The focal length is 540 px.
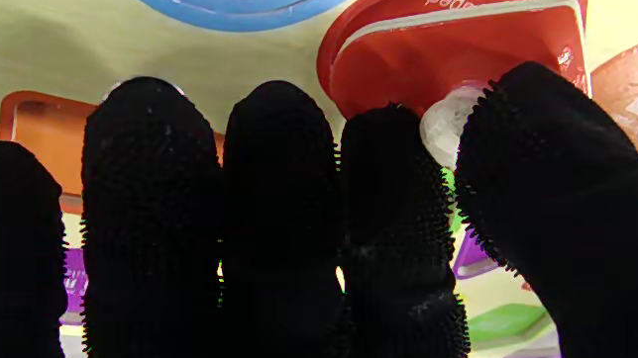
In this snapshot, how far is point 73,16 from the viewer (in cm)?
9.1

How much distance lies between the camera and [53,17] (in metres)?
0.090

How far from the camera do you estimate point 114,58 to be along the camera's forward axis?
99mm

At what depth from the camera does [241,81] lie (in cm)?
10.7

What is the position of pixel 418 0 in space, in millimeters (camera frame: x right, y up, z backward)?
(17, 31, -98)

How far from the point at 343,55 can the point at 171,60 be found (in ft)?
0.105

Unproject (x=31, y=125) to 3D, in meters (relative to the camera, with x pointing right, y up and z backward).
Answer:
(-0.059, 0.011, -0.107)

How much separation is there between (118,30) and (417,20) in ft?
0.171

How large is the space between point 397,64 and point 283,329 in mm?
52

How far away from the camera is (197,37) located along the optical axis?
0.098 meters

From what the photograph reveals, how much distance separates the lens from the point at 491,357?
270 mm

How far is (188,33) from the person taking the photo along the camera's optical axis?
3.82 inches

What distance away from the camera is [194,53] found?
0.101 meters

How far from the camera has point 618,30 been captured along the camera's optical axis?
0.371 ft

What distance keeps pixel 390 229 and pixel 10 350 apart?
7.0 centimetres

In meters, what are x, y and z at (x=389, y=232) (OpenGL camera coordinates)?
(0.012, -0.010, -0.096)

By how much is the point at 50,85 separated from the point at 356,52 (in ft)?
0.191
